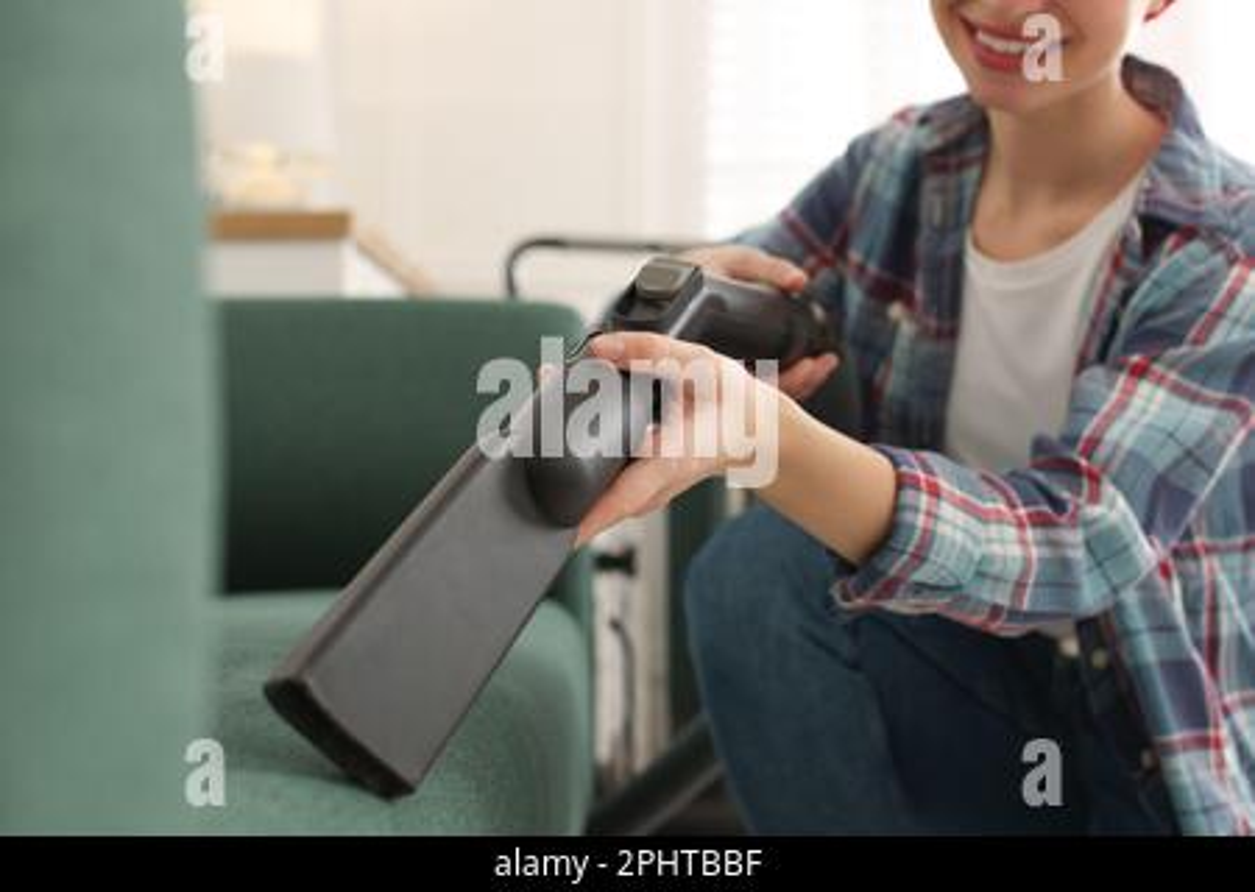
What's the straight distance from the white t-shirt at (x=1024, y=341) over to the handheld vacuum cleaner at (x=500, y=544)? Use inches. I'd say 29.0 inches.
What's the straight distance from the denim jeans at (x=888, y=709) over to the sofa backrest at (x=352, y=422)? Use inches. I'd say 24.3 inches.
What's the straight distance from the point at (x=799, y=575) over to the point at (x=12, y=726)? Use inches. I'd say 41.6 inches.
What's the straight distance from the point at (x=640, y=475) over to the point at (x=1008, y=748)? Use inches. I'd say 24.1 inches.
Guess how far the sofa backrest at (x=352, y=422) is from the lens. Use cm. Close to 218.5 centimetres.
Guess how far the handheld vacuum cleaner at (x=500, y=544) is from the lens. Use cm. The depth is 124.5 centimetres.
